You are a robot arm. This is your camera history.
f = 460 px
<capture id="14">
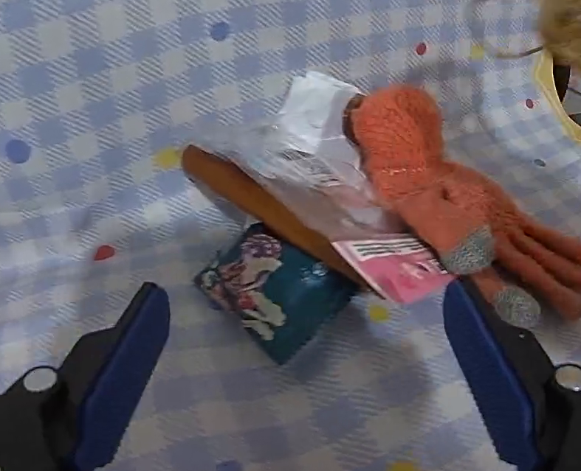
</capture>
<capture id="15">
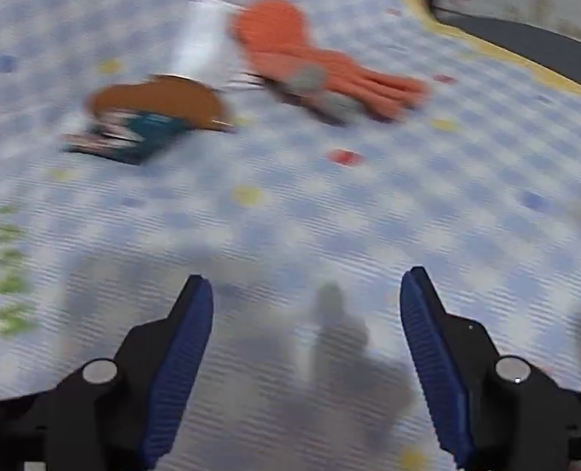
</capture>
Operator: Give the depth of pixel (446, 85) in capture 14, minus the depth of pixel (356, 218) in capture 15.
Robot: 9.8 centimetres
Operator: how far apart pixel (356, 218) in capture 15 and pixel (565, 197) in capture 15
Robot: Around 12.9 centimetres
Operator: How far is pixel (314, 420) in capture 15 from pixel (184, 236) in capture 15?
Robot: Around 10.9 centimetres
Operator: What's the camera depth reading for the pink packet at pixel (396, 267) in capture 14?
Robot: Around 16.6 centimetres
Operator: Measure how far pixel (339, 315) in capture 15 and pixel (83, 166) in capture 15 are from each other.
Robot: Around 19.5 centimetres
